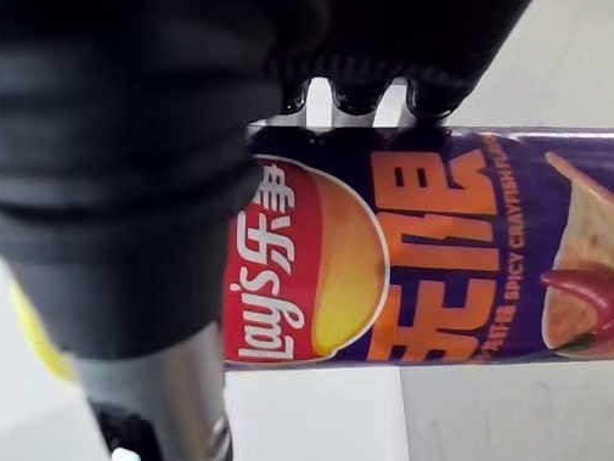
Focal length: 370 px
The spot at pixel x=319, y=72 sits 0.071 m from the camera.
Of the spot at pixel x=119, y=54 and the spot at pixel x=485, y=239, the one in front from the camera's view is the spot at pixel x=119, y=54.
A straight line from the spot at pixel x=365, y=307 to the spot at pixel x=359, y=271 would be 0.009 m long.
Depth-wise, of the spot at pixel x=238, y=48 and the spot at pixel x=359, y=271, the nearer is the spot at pixel x=238, y=48.
